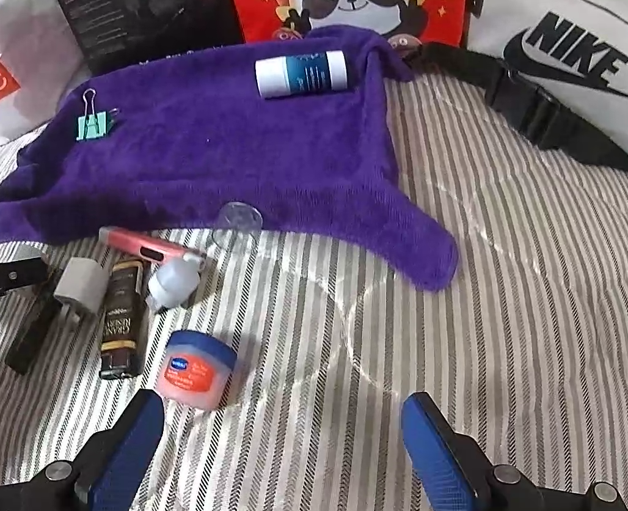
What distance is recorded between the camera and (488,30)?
0.292m

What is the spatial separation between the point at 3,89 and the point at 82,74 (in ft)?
0.371

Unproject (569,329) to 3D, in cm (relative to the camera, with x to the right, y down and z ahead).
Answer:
(14.5, 3.7, 17.3)

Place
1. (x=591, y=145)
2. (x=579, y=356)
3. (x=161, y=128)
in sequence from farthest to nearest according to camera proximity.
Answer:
(x=161, y=128) > (x=591, y=145) > (x=579, y=356)

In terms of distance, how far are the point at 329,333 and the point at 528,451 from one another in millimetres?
119

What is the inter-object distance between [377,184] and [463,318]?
0.272 feet

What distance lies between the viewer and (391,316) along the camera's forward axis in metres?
0.191

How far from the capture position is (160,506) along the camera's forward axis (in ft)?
0.457

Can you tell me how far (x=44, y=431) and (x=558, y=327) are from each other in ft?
1.004

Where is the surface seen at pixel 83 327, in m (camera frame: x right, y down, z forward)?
(-0.148, 0.043, 0.206)

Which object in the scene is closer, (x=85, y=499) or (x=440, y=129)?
(x=85, y=499)

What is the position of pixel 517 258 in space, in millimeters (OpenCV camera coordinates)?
(123, -1, 205)

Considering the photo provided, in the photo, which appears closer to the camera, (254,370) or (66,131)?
(254,370)

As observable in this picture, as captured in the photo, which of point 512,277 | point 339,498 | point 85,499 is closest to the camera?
point 85,499

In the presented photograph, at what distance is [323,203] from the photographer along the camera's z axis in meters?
0.203

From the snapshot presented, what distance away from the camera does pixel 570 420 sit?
0.145 metres

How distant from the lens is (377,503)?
0.449ft

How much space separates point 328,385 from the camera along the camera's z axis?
0.568 ft

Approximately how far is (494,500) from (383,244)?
0.154m

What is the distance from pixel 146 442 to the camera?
8.8 cm

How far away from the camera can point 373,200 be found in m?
0.193

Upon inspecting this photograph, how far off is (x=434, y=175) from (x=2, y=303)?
348 mm

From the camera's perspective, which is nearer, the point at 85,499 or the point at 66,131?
the point at 85,499
